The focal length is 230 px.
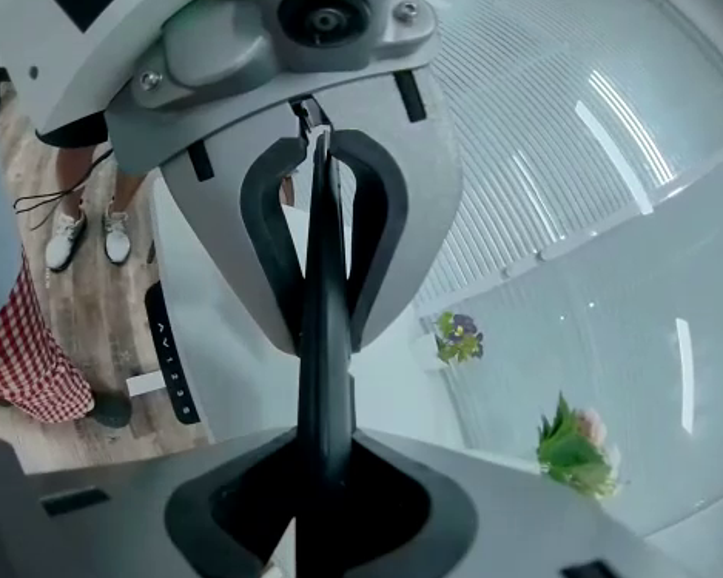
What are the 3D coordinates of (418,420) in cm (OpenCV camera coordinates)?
(12.3, 26.3, 43.4)

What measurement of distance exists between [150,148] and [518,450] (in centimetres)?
92.6

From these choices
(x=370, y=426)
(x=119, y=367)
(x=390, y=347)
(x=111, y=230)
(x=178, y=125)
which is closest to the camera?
(x=178, y=125)

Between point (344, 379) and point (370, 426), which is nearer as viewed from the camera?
point (344, 379)

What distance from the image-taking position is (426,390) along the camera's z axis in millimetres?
520

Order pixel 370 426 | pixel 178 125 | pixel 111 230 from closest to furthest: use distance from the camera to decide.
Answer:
1. pixel 178 125
2. pixel 370 426
3. pixel 111 230

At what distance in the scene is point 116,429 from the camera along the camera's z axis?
439 mm

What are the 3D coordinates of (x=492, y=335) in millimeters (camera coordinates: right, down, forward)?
(363, 120, 609)

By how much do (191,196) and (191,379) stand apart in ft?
0.507

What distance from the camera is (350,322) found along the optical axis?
0.099m

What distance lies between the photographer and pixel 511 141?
55.6cm

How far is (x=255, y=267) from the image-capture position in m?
0.093

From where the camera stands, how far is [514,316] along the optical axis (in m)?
0.583

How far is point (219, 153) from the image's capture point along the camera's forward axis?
0.230 ft

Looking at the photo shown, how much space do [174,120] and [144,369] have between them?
3.278 feet

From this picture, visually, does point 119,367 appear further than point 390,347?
Yes

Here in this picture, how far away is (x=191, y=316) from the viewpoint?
171 millimetres

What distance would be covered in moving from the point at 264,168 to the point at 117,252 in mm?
1166

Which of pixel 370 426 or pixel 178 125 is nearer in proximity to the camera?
pixel 178 125

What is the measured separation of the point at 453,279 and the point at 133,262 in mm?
1242

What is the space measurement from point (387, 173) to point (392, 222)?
0.019 meters

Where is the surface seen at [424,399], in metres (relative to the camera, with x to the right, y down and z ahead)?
(0.149, 0.247, 0.494)

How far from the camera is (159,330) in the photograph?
0.541 ft
